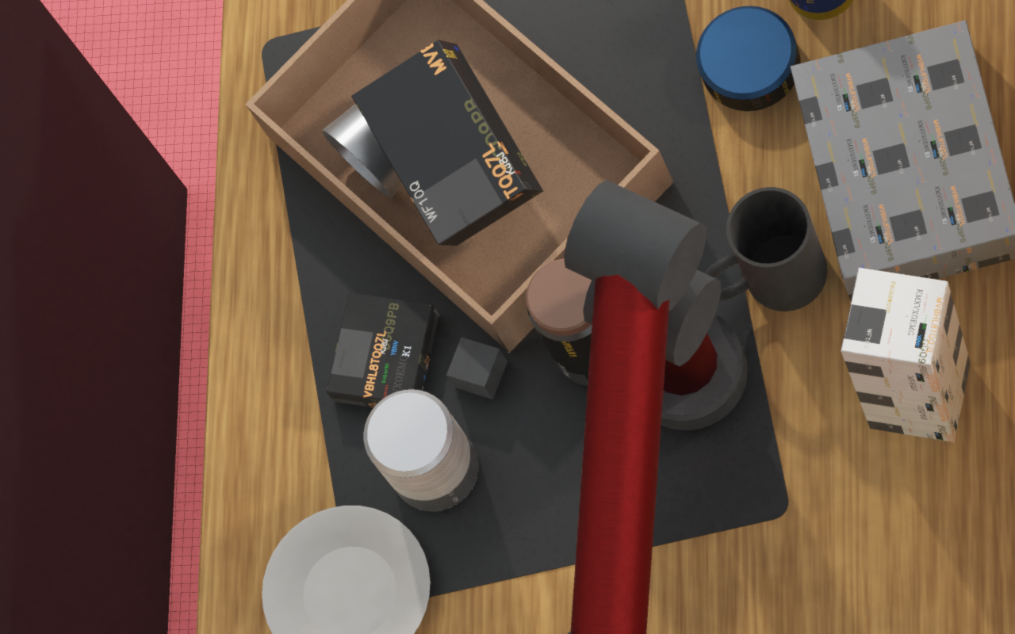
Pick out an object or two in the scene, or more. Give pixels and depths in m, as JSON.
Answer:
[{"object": "can", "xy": [748, 58], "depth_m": 3.268}]

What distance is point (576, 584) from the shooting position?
2.931 meters

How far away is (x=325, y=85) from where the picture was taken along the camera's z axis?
337.1cm

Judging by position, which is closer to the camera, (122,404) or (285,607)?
(285,607)

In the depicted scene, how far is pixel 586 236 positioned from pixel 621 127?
31.9 cm

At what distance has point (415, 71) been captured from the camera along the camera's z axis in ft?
10.521

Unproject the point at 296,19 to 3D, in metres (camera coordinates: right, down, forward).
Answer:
(-0.184, -0.260, 3.402)

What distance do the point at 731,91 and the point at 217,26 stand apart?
98.1cm

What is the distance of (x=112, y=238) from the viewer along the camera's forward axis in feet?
12.387

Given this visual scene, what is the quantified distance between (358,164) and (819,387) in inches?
17.61

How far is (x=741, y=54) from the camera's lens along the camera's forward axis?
128.77 inches

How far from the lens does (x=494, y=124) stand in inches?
126.53

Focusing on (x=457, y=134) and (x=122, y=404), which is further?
(x=122, y=404)

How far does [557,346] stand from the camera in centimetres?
314.2

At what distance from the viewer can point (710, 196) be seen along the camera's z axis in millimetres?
3272

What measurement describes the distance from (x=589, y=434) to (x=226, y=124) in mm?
601

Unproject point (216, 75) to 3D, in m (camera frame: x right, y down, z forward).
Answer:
(-0.304, -0.253, 4.084)

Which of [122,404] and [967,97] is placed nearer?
[967,97]
